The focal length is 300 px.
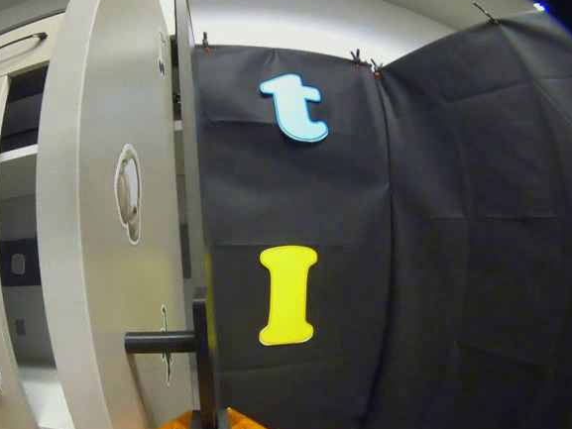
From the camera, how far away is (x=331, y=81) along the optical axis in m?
0.725

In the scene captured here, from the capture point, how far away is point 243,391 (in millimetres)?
595

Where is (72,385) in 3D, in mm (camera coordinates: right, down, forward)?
(-66, 60, 61)

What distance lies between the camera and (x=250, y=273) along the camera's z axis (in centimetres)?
62.4

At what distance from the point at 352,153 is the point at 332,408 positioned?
757 mm

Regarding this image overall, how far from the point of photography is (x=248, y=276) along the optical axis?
2.042 ft

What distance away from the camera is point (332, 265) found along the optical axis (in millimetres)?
682

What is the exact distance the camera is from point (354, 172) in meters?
0.717

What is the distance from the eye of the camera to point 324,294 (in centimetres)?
67.1

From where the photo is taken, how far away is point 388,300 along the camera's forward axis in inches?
27.97

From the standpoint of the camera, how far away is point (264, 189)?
65.8 centimetres

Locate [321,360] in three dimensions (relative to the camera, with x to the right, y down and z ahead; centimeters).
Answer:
(10.7, 39.0, 65.5)

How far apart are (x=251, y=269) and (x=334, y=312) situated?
0.237m

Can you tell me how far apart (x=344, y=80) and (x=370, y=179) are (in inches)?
13.00

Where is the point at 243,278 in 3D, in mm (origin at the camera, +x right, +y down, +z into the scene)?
(-90, 155, 620)

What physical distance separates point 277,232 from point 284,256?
6.0cm

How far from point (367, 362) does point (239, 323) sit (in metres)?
0.380

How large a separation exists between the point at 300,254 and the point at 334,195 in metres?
0.178
